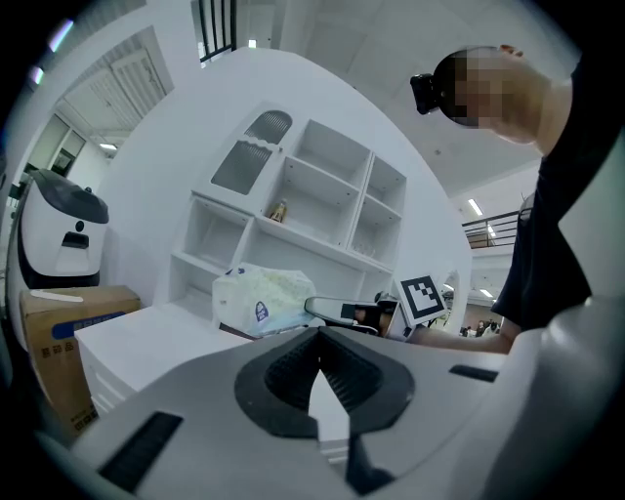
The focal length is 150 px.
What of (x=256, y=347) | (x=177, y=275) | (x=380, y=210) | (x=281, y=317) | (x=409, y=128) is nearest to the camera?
(x=256, y=347)

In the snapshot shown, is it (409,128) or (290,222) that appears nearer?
(290,222)

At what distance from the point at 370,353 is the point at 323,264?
785mm

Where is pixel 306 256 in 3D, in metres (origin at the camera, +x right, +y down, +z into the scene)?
(-0.045, 0.029, 0.828)

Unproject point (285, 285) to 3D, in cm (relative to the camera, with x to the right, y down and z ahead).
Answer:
(-4.2, 5.1, 21.0)

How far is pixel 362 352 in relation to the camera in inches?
2.64

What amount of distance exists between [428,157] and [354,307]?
5.493 metres

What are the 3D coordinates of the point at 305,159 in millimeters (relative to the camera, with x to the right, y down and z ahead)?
(-57, -593, 861)

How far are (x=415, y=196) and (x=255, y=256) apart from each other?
1.330m

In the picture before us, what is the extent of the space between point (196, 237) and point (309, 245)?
21.93 inches

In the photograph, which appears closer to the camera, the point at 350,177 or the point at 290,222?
the point at 290,222

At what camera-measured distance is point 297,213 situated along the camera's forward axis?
0.822 meters

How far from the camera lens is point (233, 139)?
53.1 centimetres

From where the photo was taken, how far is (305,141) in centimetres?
79.2

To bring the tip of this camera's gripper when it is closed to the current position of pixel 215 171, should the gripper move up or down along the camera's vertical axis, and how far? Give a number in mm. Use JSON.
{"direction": "up", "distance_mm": 387}

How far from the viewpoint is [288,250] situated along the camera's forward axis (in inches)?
31.78

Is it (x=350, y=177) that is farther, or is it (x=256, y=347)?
(x=350, y=177)

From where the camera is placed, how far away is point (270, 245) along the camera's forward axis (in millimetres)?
786

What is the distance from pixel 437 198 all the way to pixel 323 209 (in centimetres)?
127.7

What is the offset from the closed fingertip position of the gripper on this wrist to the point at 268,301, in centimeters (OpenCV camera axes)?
(-7.0, 1.4, 7.7)

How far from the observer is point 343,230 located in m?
0.697

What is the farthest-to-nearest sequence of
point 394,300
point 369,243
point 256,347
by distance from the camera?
point 369,243, point 394,300, point 256,347

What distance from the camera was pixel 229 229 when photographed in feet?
2.380

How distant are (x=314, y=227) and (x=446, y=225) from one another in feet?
4.554

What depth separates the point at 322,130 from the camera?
27.24 inches

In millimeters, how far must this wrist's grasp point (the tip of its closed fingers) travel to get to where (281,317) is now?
103

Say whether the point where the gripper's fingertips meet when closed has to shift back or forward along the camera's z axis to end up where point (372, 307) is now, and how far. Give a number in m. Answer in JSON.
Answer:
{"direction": "forward", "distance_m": 0.068}
